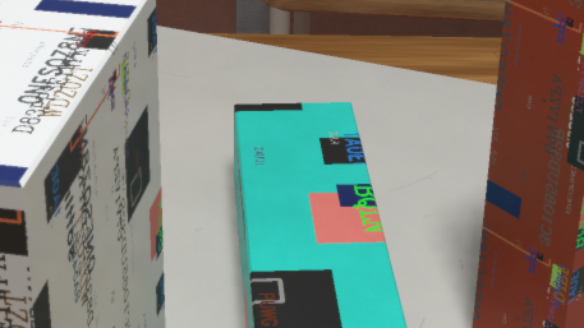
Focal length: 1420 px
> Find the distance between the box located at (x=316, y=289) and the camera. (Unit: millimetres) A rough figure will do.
From the viewpoint of this photo, the box located at (x=316, y=289) is 466mm away.
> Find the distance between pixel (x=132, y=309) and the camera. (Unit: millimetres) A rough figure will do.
From the viewpoint of this photo, pixel (x=132, y=309) is 342mm away.
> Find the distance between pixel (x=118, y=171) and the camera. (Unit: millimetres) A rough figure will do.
From the viewpoint of this photo, pixel (x=118, y=171) is 316mm away.
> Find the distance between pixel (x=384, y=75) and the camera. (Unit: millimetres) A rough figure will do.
From the viewpoint of this photo, pixel (x=384, y=75) is 690mm away.
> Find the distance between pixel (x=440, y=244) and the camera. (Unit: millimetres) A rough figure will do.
From the viewpoint of this photo, pixel (x=440, y=244) is 560mm away.
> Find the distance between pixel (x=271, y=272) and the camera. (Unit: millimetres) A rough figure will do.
From the viewpoint of this photo, pixel (x=271, y=272) is 474mm away.
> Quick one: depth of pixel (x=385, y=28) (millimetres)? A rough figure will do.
Measured from the camera, pixel (x=385, y=28) is 2920mm away.
